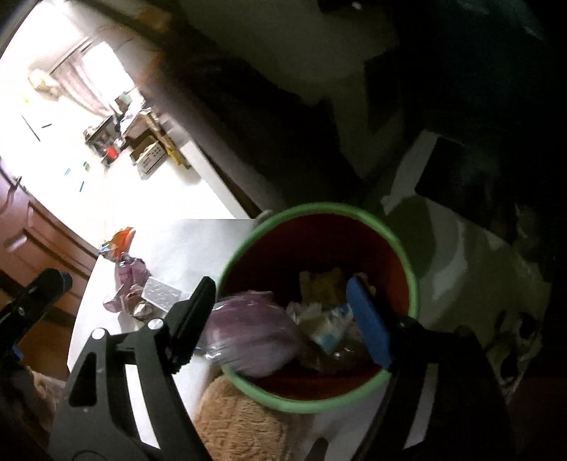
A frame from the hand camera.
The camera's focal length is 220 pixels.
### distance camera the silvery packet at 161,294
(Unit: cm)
Approx. 25.9 cm.

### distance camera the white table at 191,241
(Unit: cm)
Approx. 37.3 cm.

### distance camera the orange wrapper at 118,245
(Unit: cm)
Approx. 41.6 cm.

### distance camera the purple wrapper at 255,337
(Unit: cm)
Approx. 17.0 cm.

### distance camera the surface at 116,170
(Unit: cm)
Approx. 262.3 cm.

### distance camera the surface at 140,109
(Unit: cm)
Approx. 170.5 cm.

